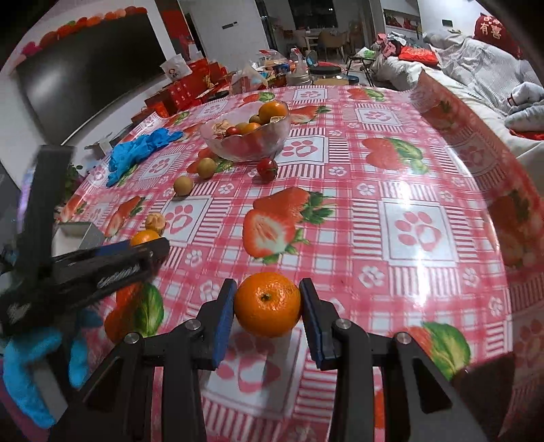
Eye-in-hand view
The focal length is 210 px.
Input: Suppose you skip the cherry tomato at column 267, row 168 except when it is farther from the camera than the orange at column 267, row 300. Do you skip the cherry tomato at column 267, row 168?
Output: No
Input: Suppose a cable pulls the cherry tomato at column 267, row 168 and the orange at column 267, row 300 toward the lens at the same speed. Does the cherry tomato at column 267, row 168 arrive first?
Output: No
